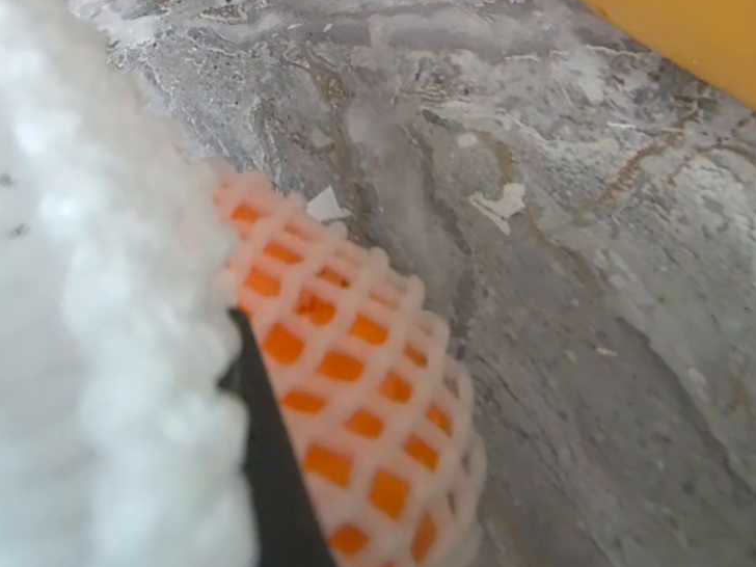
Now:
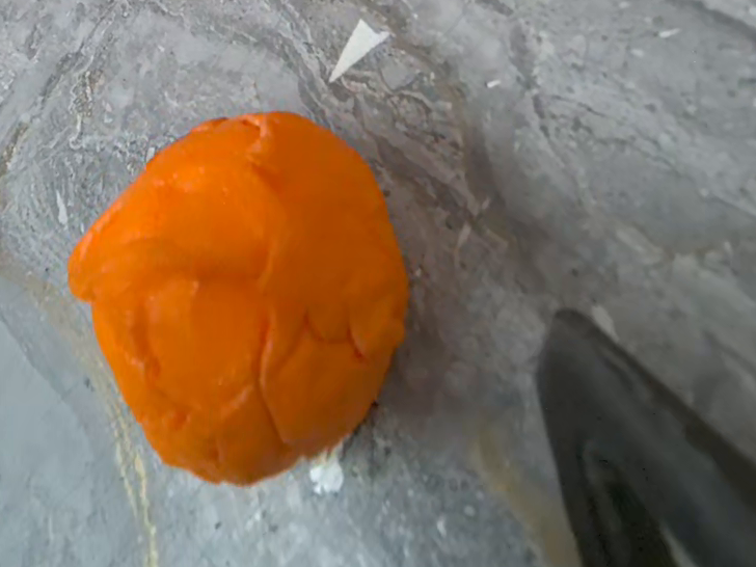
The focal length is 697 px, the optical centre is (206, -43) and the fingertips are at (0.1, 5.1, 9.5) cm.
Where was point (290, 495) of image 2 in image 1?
out of view
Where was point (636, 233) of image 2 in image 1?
[504, 530]
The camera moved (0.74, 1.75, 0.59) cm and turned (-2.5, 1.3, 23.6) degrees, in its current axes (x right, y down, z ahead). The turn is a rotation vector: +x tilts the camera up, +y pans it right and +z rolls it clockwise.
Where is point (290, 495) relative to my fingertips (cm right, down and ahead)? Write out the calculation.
Match in image 1: out of view, so can't triangulate
Depth by eye ~ 15.6 cm
Right of the camera ~ 1.9 cm
Down from the camera ~ 11.3 cm
From the fingertips = (right, down, depth) - fingertips = (1.9, 11.3, 15.6) - (0.1, 5.1, 9.5) = (1.8, 6.2, 6.1) cm
Between the fingers? no
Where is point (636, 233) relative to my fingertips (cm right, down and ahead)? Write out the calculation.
Match in image 1: (504, 530)
Lens distortion: small, but non-square pixels can throw off triangulation
Depth by eye ~ 14.0 cm
Right of the camera ~ 8.7 cm
Down from the camera ~ 5.2 cm
From the fingertips = (right, down, depth) - fingertips = (8.7, 5.2, 14.0) - (0.1, 5.1, 9.5) = (8.6, 0.1, 4.5) cm
Between the fingers? no
